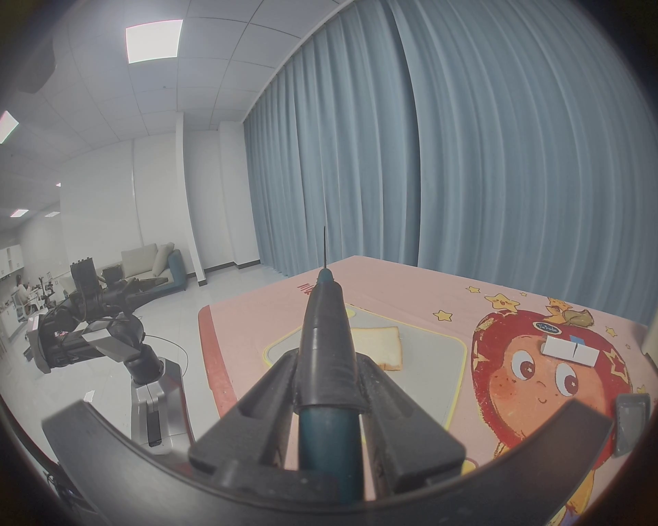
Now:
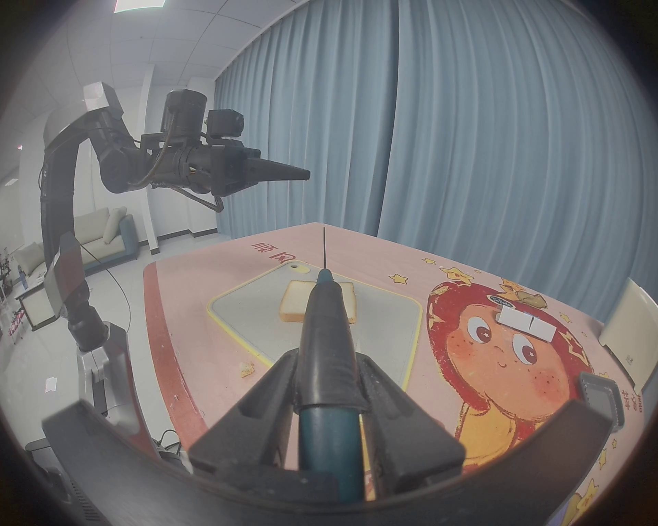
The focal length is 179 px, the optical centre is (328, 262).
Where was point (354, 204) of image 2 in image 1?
[391, 230]
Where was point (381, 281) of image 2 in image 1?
[425, 320]
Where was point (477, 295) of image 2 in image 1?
[523, 324]
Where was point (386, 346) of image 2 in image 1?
[430, 391]
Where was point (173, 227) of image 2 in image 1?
[219, 260]
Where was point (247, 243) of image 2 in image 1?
[293, 284]
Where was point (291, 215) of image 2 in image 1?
[331, 245]
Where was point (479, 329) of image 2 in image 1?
[523, 364]
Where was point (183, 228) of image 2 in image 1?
[228, 261]
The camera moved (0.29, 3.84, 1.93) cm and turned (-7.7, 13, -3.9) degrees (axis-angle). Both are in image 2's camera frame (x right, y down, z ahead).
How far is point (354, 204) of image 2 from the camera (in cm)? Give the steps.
Match in image 1: (391, 230)
Lens distortion: small
Without the rotation = (391, 230) rotated by (7.7, -13, 3.9) degrees = (352, 210)
Parallax in y = 210 - 204 = 6 px, too small to triangulate
Depth by eye ≈ 111.7 cm
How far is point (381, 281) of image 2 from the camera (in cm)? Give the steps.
Match in image 1: (425, 320)
Lens distortion: too large to triangulate
Depth by eye ≈ 31.6 cm
